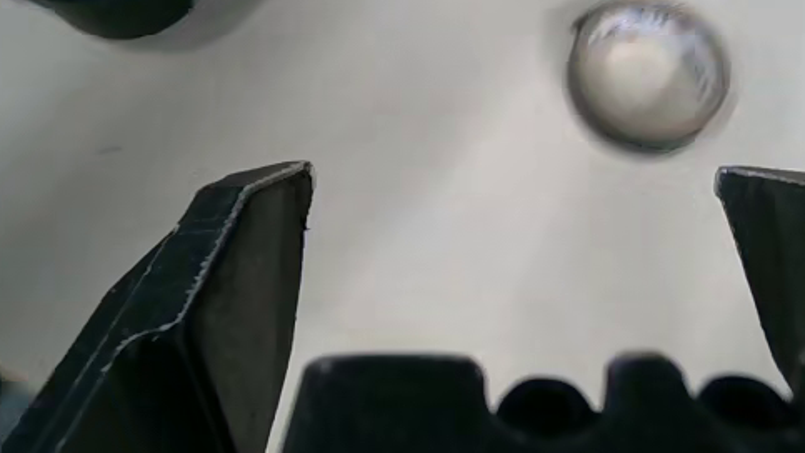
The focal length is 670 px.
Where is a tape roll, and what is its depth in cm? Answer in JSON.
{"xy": [645, 74], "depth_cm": 21.6}
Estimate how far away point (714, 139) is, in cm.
21.9
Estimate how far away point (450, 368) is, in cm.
5.5
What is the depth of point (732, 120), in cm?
22.1
